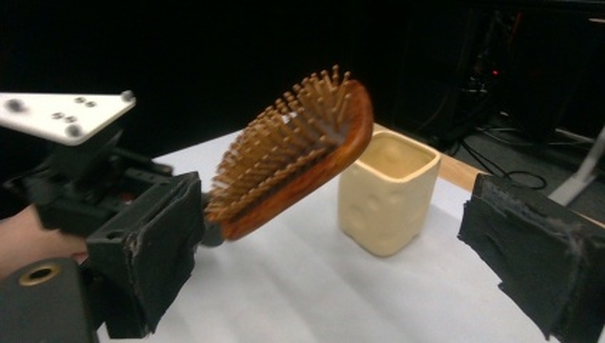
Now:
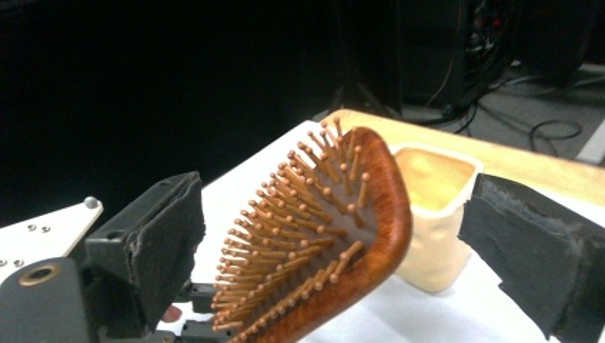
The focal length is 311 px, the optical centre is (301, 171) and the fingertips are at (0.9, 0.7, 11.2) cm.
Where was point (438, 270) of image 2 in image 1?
[389, 235]
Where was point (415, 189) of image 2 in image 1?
[384, 168]
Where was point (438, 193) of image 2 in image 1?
[401, 172]
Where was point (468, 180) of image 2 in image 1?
[426, 165]
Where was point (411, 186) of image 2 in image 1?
[381, 166]
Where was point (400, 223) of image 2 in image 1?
[363, 130]
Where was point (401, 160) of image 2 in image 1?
[377, 144]
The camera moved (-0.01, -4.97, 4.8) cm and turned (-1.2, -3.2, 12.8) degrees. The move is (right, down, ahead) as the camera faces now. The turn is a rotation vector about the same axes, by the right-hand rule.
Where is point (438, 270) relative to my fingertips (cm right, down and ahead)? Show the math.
Same point in image 1: (389, 235)
Lens distortion: small
With the camera's turn undone = (389, 235) rotated by (1.2, 3.2, -12.8) degrees = (419, 206)
Shift in y = 206 - 270 = -64 px
Pixels from centre = 206 - 171 = 35 px
Depth = (focal length · move down - pixels from centre · move ahead) / shift = (311 · (-4.97) - 35 · 4.8) / (-64) = (-1545.67 - 168) / (-64) = -1713.67 / (-64) = 26.8 cm
Right of the camera = (x - centre x) · depth / focal length = (438 - 301) · 26.8 / 311 = 11.8 cm
Down from the camera = (y - centre y) · depth / focal length = (270 - 171) · 26.8 / 311 = 8.5 cm
From the fingertips = (right, down, depth) - fingertips = (11.8, 8.5, 26.8) - (0.9, 0.7, 11.2) = (10.9, 7.8, 15.6) cm
Would the fingertips close on that exact spot? no
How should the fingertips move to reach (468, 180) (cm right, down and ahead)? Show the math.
Same point in image 1: (426, 165)
Lens distortion: small
With the camera's turn undone = (426, 165) rotated by (1.2, 3.2, -12.8) degrees = (441, 128)
Shift in y = 128 - 180 = -52 px
Pixels from centre = 128 - 171 = -43 px
Depth = (focal length · move down - pixels from centre · move ahead) / shift = (311 · (-4.97) - (-43) · 4.8) / (-52) = (-1545.67 - (-206.4)) / (-52) = -1339.27 / (-52) = 25.8 cm
Right of the camera = (x - centre x) · depth / focal length = (468 - 301) · 25.8 / 311 = 13.9 cm
Down from the camera = (y - centre y) · depth / focal length = (180 - 171) · 25.8 / 311 = 0.7 cm
From the fingertips = (right, down, depth) - fingertips = (13.9, 0.7, 25.8) - (0.9, 0.7, 11.2) = (13.0, 0.0, 14.6) cm
Would the fingertips close on that exact spot? no
